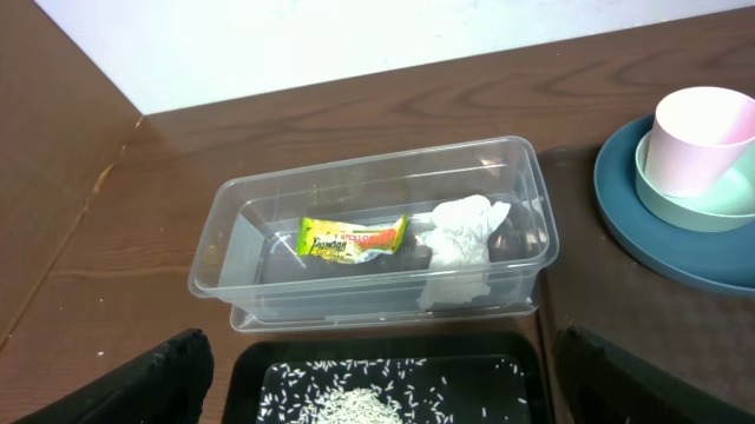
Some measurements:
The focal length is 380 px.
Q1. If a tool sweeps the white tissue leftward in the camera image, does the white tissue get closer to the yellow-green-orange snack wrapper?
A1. yes

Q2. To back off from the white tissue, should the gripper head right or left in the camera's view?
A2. left

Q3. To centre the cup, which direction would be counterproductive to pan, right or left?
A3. left

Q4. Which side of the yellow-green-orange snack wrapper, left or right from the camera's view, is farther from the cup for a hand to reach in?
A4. left

